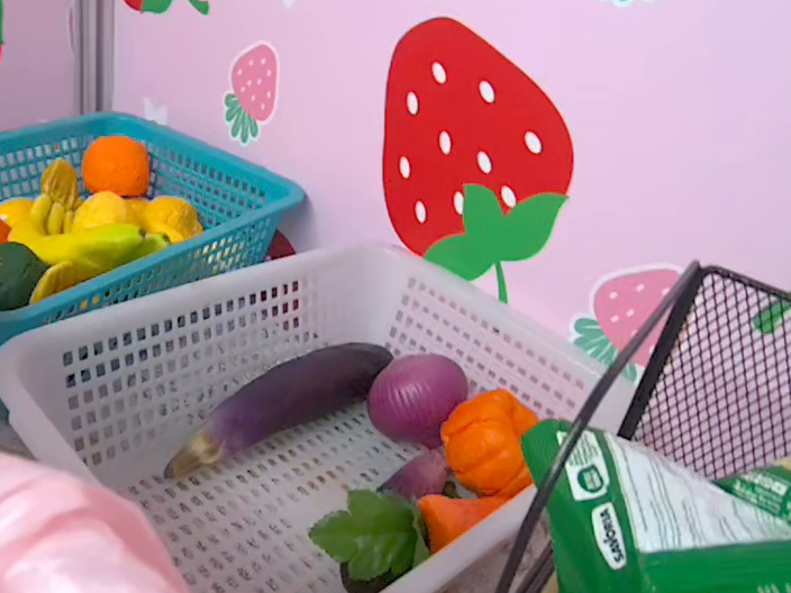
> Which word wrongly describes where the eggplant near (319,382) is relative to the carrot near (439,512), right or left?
right
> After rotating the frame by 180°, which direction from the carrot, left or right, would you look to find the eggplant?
right
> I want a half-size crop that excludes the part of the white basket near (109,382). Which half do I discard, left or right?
left
